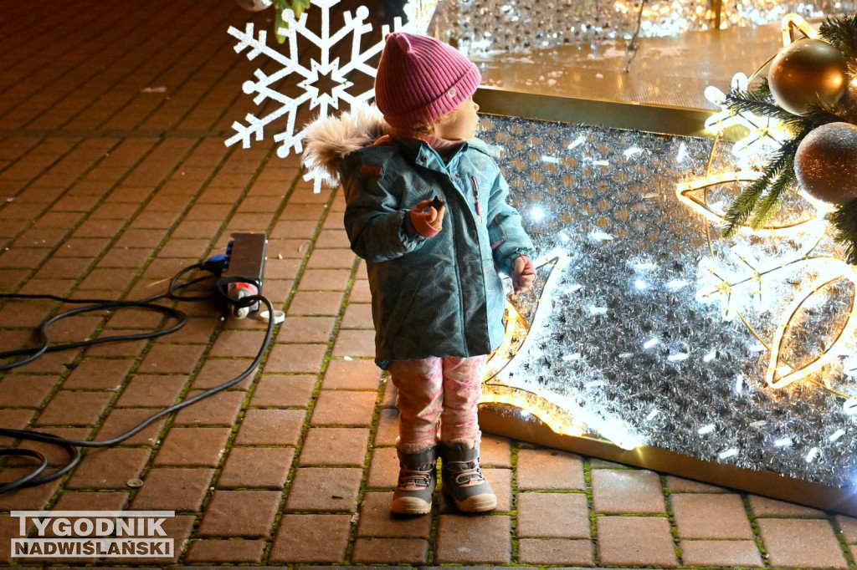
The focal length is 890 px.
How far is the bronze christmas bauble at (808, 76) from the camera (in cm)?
203.3
